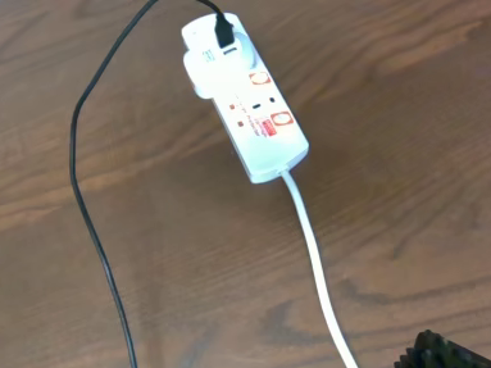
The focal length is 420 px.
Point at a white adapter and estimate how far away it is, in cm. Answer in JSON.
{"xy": [230, 75], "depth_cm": 41.3}
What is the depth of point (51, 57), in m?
0.531
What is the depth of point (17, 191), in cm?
47.9
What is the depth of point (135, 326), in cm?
40.4
